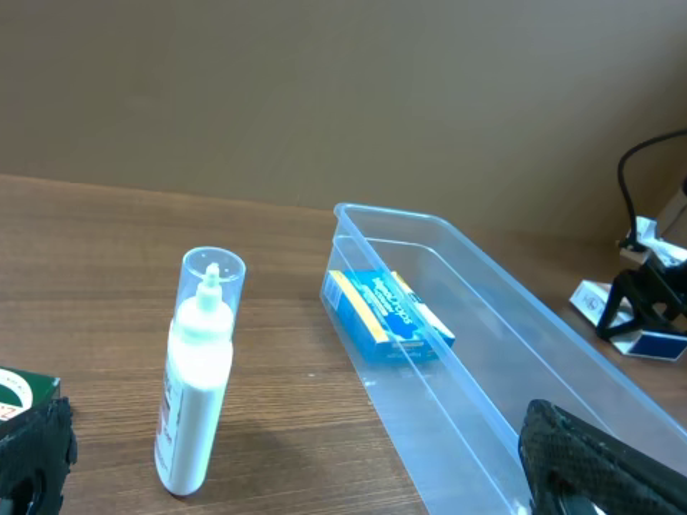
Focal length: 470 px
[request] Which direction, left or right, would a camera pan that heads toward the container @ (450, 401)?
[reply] right
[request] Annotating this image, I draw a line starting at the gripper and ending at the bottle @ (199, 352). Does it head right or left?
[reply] left
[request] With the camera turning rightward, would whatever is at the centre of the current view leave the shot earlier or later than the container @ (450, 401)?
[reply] earlier
